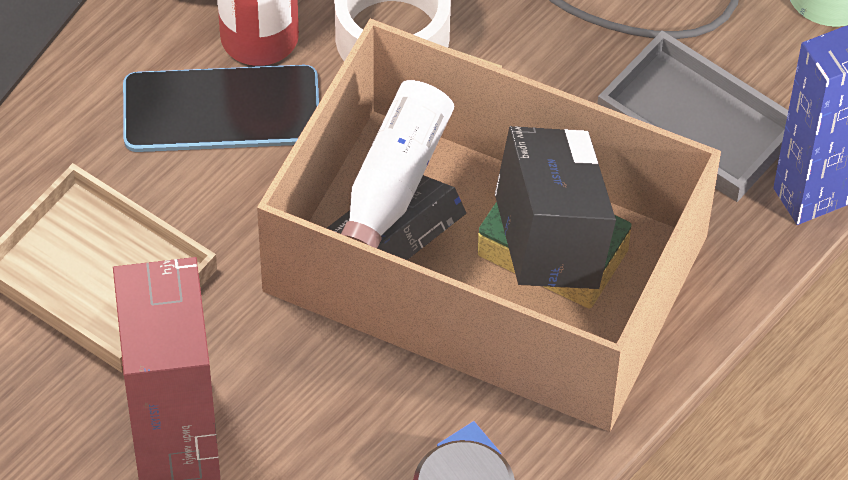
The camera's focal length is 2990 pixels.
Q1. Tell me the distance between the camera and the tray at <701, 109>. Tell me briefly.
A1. I'd say 2.47 m.

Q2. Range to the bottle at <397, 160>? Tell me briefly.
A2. 2.31 m or so.

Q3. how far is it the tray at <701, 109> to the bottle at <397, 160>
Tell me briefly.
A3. The distance is about 0.30 m.

